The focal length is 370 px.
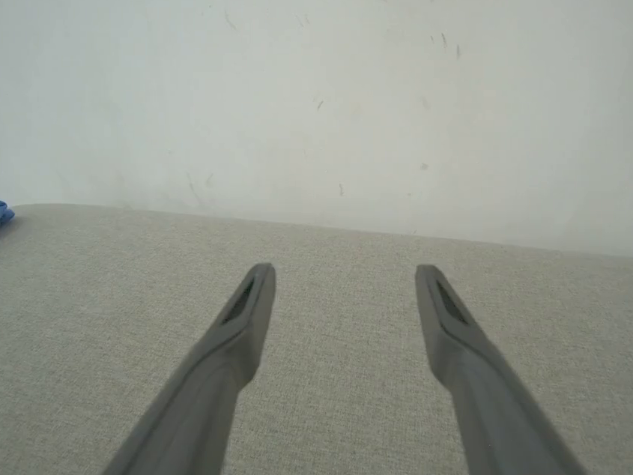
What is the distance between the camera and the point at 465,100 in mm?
458

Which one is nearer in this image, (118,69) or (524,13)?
(524,13)

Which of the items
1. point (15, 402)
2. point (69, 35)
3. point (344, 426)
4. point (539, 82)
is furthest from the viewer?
point (69, 35)

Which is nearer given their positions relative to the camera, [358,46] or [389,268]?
[389,268]

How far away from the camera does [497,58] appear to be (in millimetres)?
422

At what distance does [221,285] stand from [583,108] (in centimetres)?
46.5

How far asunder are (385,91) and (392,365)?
36.2 centimetres

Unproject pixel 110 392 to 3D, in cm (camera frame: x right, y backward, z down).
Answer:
(-13.5, -25.4, 10.2)

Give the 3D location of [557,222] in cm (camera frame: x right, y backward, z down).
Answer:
(34.6, -50.7, -2.2)

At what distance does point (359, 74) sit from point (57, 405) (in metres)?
0.45

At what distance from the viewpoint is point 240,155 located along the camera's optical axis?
0.60m

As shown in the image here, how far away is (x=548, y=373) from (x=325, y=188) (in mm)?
408

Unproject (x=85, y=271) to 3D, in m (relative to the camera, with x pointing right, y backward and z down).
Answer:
(-0.228, -0.383, 0.034)

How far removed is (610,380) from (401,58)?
40.1 centimetres

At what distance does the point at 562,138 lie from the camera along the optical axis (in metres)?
0.45

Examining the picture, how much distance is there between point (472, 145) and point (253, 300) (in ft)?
1.55

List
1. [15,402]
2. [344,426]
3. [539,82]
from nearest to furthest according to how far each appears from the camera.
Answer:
[344,426], [15,402], [539,82]

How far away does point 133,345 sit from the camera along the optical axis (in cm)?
28.9

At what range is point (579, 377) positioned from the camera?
0.796 feet

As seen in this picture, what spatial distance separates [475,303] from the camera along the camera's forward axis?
1.027ft

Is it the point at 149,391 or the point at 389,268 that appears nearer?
the point at 149,391

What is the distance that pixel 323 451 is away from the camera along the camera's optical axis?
21.2 centimetres

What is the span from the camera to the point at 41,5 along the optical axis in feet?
1.81
